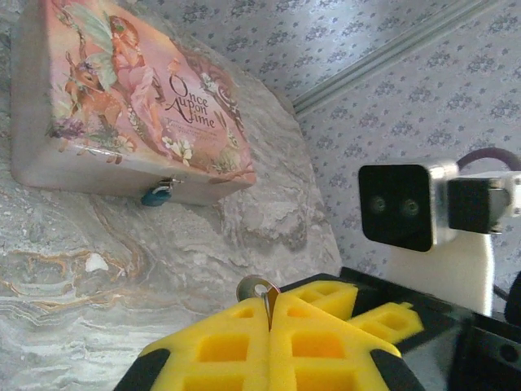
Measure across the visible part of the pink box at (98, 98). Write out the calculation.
Physical size ≈ 24.9 cm
Edge pixels: (12, 93), (237, 107)
Size in the image = sqrt((237 - 12)^2 + (107 - 93)^2) = 225 px
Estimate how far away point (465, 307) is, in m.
0.13
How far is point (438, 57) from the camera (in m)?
0.74
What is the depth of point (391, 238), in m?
0.16
